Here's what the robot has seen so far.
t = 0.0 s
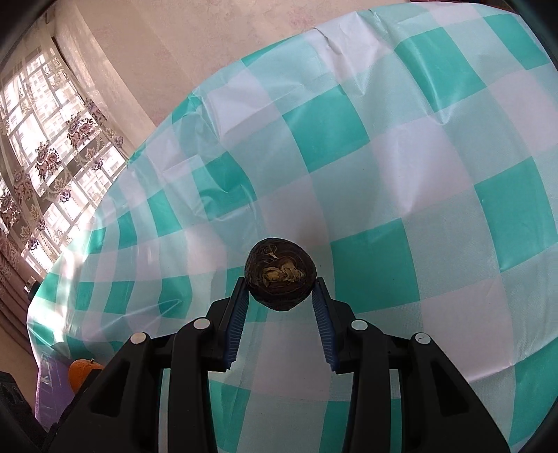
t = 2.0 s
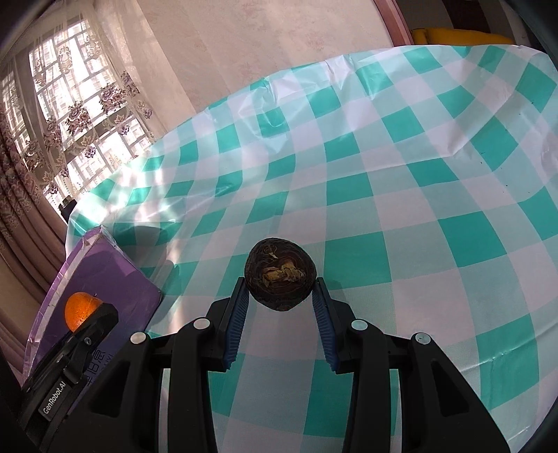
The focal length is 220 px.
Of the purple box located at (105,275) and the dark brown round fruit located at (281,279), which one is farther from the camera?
purple box

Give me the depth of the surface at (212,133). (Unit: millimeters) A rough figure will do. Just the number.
435

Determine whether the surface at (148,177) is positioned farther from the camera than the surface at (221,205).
Yep.

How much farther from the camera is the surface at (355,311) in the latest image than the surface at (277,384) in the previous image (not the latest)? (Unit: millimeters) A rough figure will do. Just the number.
28

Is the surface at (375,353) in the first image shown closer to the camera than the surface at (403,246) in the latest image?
Yep.

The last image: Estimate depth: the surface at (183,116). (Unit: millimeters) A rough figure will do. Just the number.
835

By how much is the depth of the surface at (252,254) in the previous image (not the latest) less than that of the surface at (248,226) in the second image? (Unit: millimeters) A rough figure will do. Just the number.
162

